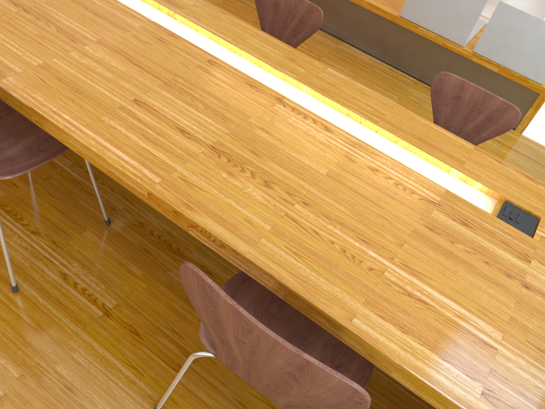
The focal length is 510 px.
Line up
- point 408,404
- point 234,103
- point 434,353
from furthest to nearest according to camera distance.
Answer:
point 408,404 > point 234,103 > point 434,353

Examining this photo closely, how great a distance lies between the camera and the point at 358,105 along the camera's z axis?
145 centimetres

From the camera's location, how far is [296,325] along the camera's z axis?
1.19 meters

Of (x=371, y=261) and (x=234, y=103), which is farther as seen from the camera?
(x=234, y=103)

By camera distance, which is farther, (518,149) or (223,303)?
(518,149)

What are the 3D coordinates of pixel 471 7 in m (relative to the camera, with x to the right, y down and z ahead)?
(1.19, -1.18, 3.04)

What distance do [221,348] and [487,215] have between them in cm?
71

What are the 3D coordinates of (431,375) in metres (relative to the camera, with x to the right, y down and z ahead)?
(0.28, 0.30, 0.91)

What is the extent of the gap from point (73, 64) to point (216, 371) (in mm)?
928

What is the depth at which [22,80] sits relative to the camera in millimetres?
1232

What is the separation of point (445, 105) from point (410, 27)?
51.0 inches

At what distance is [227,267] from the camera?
1722 mm

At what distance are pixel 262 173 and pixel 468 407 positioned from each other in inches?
24.8

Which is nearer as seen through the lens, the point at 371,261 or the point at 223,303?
the point at 223,303

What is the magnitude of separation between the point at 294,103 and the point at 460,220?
53 cm

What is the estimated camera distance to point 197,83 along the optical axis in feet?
4.49

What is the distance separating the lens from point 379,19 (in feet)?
11.2

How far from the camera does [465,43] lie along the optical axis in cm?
317

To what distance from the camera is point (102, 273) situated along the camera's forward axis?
1.61m

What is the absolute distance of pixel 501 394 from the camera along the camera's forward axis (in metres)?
0.91

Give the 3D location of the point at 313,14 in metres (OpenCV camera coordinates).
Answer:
(0.19, -0.89, 2.38)

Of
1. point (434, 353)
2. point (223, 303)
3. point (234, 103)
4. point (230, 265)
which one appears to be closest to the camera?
point (223, 303)

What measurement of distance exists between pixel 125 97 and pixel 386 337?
2.74 feet
